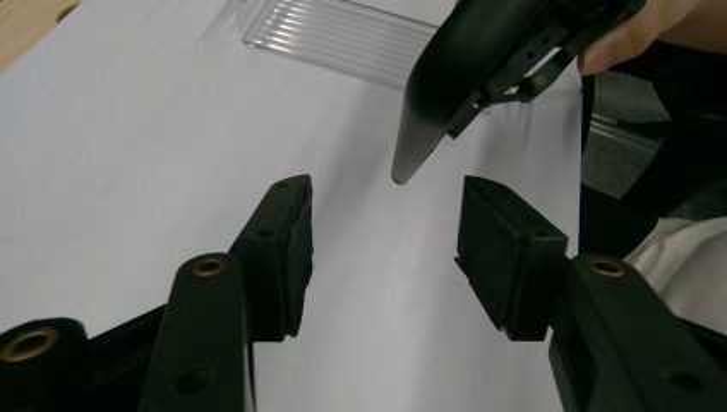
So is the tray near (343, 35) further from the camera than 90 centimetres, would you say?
No.

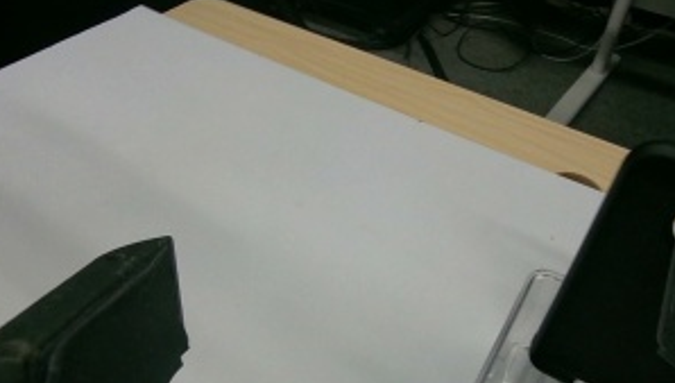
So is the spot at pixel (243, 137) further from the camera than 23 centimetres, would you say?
Yes.

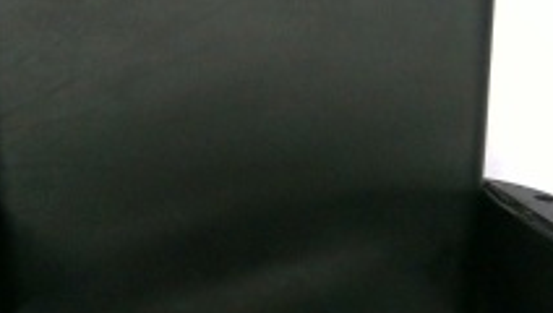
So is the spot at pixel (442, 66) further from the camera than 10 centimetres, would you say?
No.

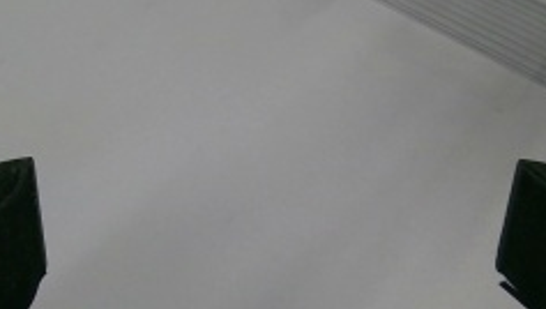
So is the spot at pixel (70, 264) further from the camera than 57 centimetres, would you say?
No.

